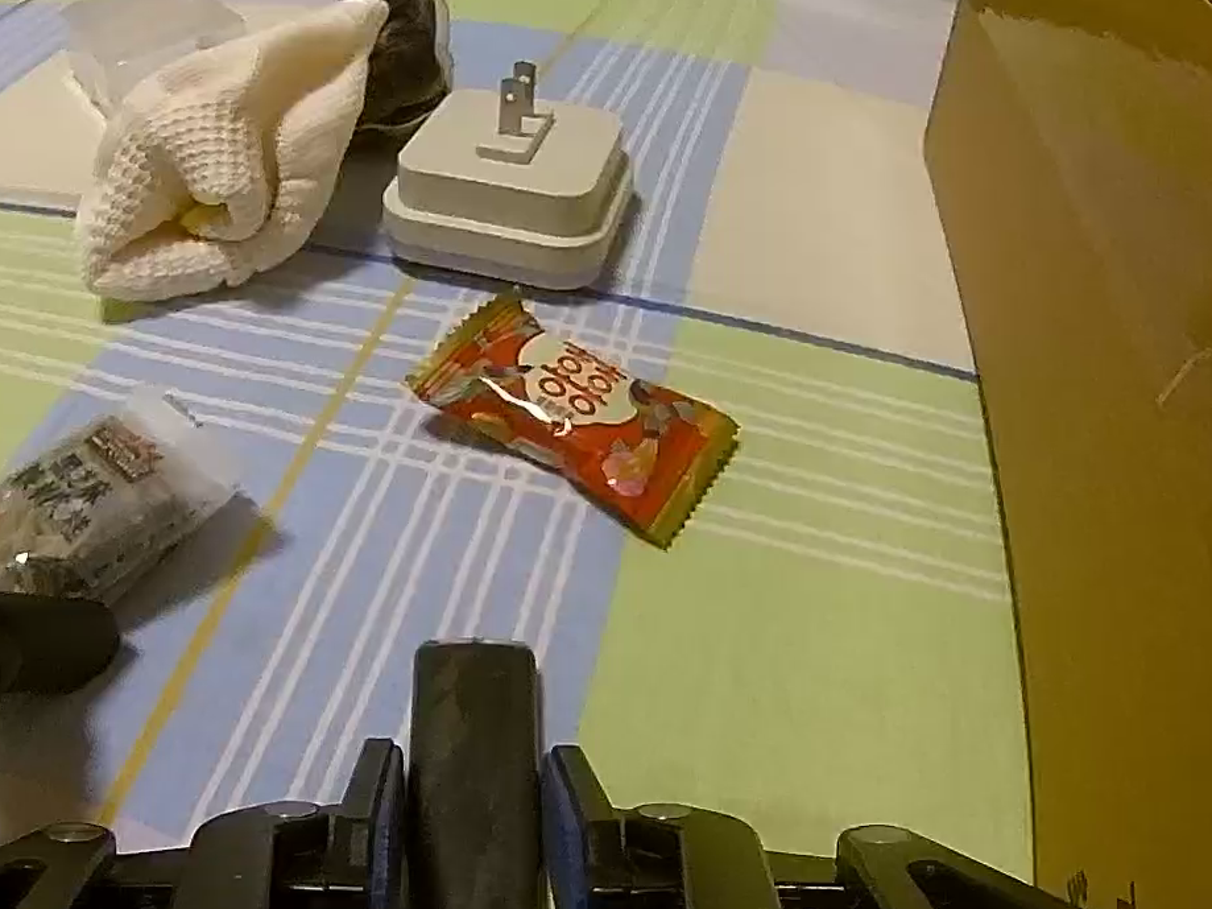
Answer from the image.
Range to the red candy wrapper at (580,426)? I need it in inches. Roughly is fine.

~8 inches

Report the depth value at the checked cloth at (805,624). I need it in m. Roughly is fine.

~0.20 metres

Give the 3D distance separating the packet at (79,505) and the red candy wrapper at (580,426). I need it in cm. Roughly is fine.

~11 centimetres

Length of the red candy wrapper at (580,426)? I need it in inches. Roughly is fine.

~3 inches

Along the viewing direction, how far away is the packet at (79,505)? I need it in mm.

~185 millimetres

